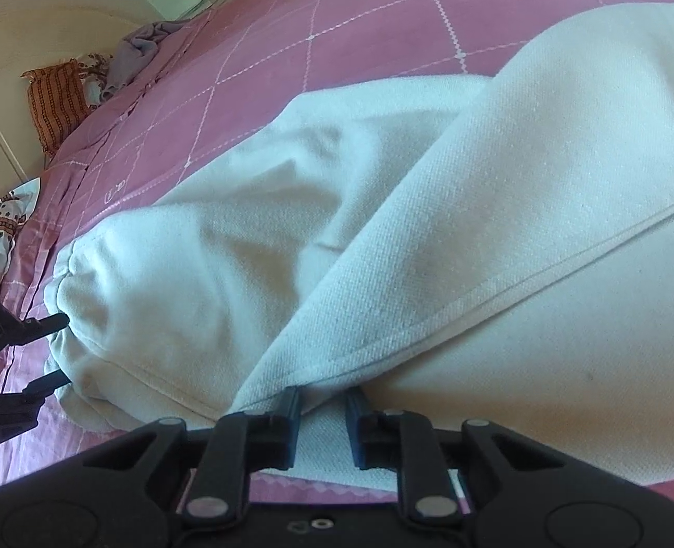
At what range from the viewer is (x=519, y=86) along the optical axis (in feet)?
0.495

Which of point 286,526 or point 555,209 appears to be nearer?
point 286,526

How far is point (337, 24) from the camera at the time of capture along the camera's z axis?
0.407 meters

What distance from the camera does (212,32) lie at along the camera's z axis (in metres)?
0.867

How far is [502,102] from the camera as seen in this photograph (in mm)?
145

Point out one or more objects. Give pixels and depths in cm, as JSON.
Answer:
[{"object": "pants", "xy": [437, 212], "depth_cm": 13.6}]

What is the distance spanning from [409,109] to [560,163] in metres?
0.108

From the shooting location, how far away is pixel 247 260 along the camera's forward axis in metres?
0.207

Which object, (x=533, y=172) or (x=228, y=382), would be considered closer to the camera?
(x=533, y=172)

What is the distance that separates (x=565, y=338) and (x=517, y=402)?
3.1cm

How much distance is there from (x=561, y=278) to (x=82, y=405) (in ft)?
0.961

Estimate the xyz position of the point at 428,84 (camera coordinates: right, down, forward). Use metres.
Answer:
(0.057, -0.117, 0.214)

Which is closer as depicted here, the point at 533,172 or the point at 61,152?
the point at 533,172

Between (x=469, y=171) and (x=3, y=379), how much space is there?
0.689 metres

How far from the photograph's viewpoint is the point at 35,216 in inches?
24.65

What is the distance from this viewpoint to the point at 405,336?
0.439 ft

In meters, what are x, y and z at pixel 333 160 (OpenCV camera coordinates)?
(-0.002, -0.070, 0.232)

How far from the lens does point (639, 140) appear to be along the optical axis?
12.9 cm
